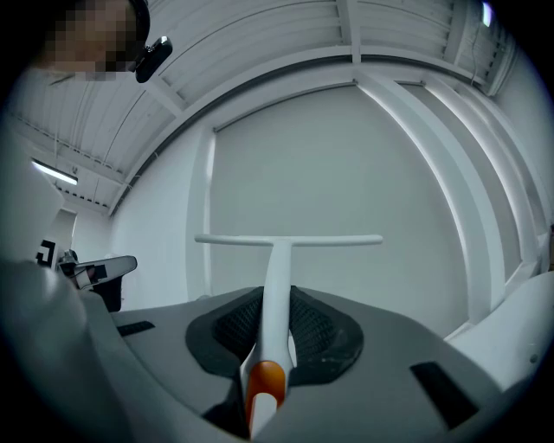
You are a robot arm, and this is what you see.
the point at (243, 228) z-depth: 75.3cm
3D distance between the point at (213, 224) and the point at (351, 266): 85.5cm
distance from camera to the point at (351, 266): 52.7cm
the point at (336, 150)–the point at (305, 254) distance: 63.8cm
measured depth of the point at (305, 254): 60.6cm
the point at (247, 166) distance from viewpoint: 88.5cm
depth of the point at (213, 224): 84.3cm
